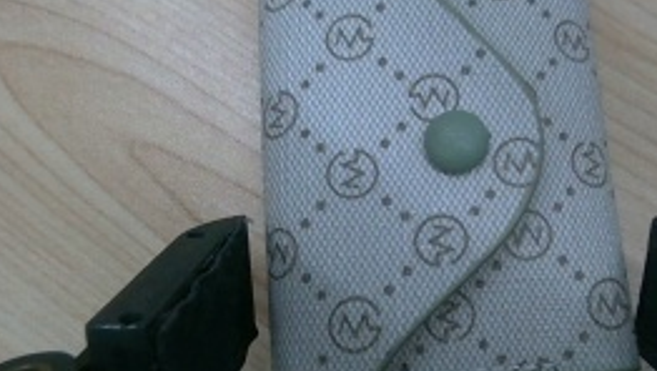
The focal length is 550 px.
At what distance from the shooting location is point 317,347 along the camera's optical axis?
0.283 feet

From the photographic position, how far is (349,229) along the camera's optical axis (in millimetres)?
88

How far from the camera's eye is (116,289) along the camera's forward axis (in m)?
0.12

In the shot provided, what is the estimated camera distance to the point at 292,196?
3.55 inches

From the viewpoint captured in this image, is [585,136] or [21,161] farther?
[21,161]

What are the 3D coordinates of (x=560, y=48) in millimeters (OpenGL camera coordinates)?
(42, 25, -95)

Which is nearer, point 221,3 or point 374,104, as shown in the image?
point 374,104

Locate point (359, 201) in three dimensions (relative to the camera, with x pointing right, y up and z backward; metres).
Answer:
(0.005, -0.003, -0.088)

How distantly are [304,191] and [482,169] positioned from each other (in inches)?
1.15

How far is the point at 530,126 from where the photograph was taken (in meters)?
0.09

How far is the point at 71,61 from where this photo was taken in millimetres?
127

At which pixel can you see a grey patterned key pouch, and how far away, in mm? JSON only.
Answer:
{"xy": [437, 164], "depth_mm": 87}

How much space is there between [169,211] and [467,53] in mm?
68

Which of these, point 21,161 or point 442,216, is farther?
point 21,161

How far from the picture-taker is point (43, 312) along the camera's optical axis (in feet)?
0.38

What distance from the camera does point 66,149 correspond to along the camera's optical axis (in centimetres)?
12.3

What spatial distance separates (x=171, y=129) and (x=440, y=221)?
6.4cm
